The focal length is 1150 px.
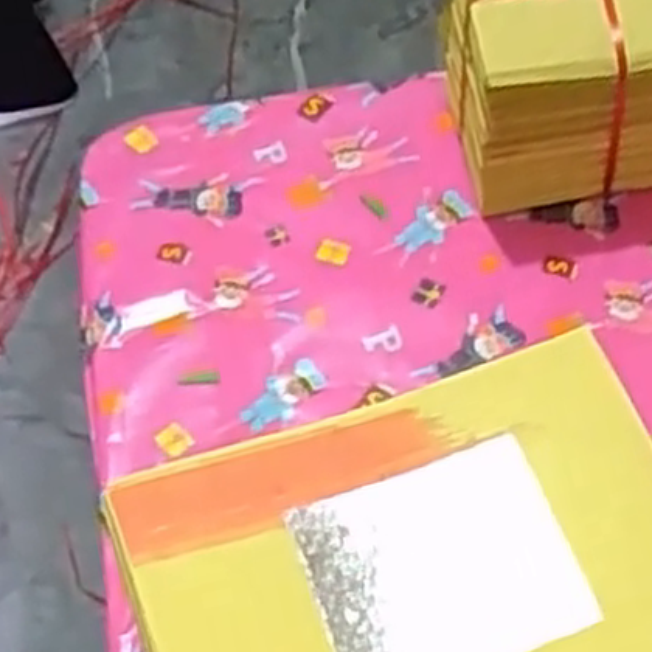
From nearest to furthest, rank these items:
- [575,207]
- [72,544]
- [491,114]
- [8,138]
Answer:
[491,114] → [575,207] → [72,544] → [8,138]

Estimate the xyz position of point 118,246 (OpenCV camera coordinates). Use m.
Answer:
(-0.136, -0.051, 0.792)

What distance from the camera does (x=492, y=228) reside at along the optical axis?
784 millimetres

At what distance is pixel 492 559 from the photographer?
18.87 inches

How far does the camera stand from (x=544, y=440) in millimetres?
504

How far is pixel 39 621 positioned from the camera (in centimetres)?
144.8

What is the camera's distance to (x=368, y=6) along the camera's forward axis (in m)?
1.92

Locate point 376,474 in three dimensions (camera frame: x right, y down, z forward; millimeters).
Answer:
(22, 65, 499)

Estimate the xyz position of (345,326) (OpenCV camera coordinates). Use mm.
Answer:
(13, 1, 747)

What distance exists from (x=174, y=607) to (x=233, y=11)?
5.454 ft

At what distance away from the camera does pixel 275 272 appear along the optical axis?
77.6 centimetres

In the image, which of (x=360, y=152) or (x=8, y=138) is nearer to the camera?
(x=360, y=152)

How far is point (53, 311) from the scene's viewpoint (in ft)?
5.55

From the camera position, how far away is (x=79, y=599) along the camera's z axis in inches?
57.59

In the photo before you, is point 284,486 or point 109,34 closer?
point 284,486

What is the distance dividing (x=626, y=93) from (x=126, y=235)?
13.20 inches

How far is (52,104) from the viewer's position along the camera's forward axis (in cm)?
188.6

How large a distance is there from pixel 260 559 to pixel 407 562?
0.06m

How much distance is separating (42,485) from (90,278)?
84.7cm

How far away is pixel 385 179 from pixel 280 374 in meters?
0.17

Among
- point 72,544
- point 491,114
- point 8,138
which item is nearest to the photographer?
point 491,114

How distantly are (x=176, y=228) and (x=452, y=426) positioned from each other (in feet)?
1.13
